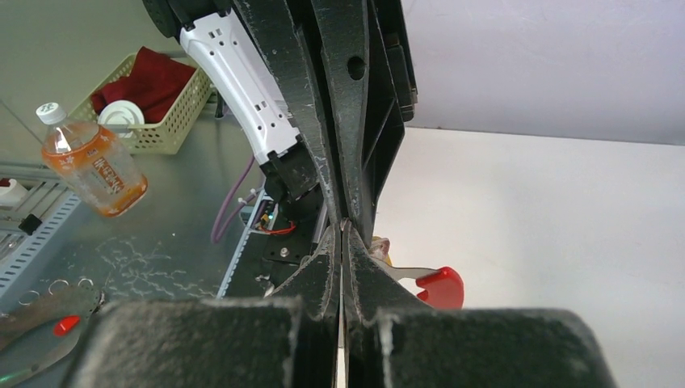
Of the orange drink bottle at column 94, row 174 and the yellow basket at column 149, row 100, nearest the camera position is the orange drink bottle.
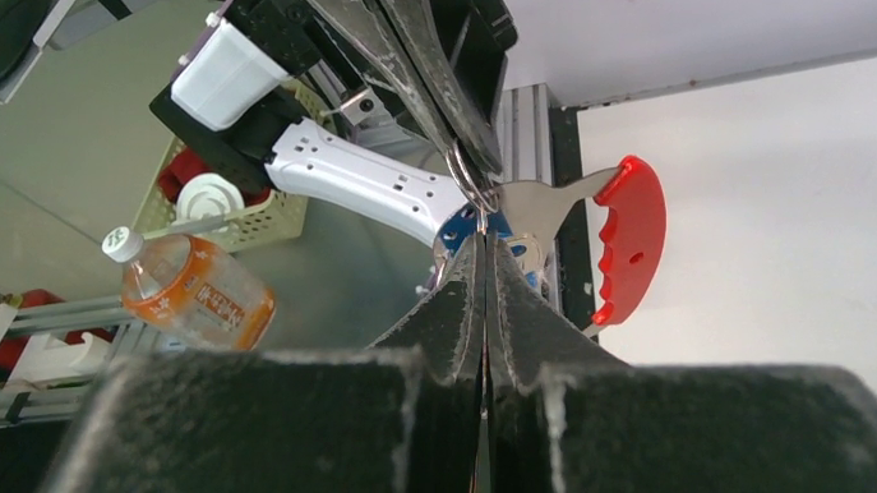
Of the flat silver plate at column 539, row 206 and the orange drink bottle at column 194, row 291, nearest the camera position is the flat silver plate.
